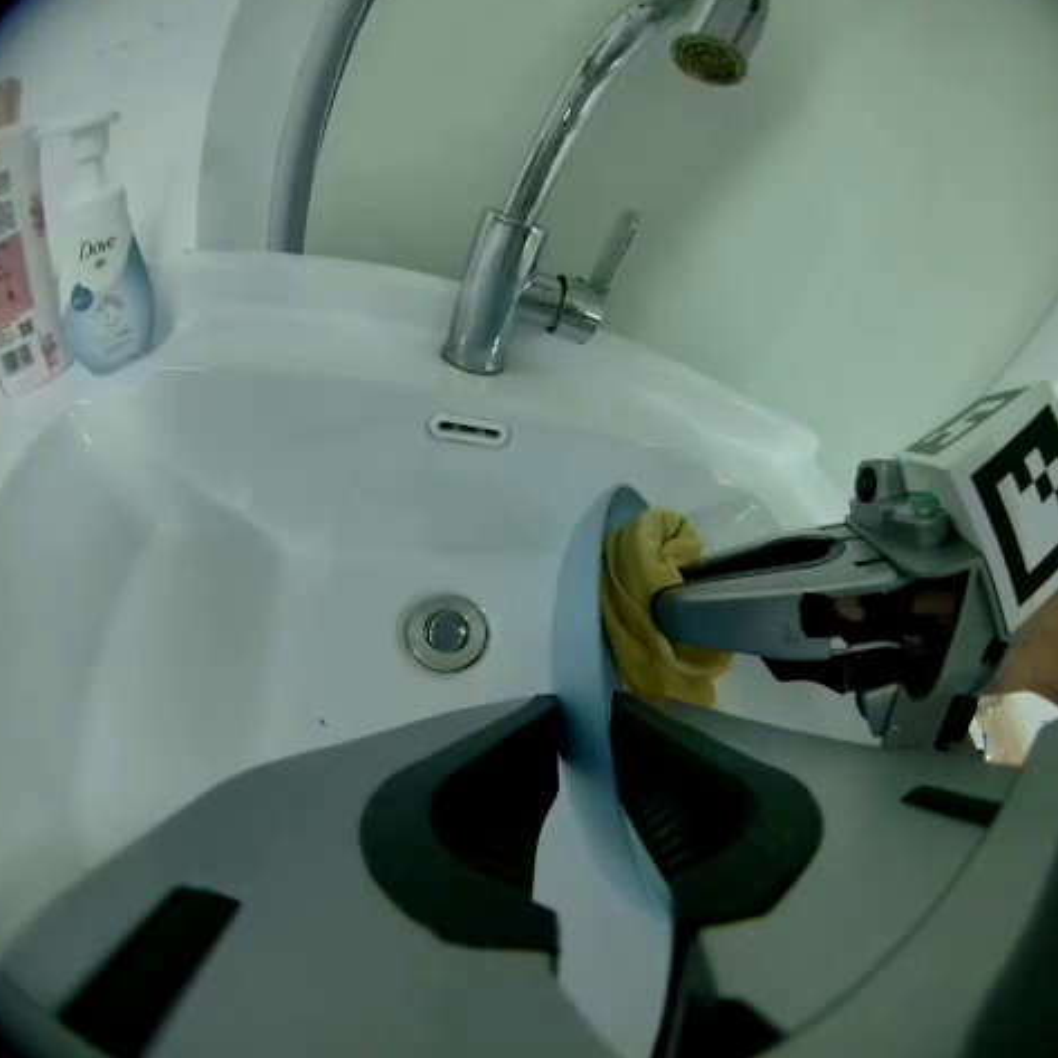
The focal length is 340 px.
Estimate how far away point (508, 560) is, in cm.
29.4
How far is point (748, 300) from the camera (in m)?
0.406
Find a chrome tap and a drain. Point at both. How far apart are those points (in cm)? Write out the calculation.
Chrome tap: at (482, 303), depth ≈ 19.3 cm
Drain: at (448, 631), depth ≈ 24.6 cm
Offset across the image ≈ 23.1 cm
Depth offset = 24.6 - 19.3 = 5.3 cm
Straight-line distance = √(offset across the image² + depth offset²) = √(23.1² + 5.3²) = 23.7 cm
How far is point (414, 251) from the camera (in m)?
0.297
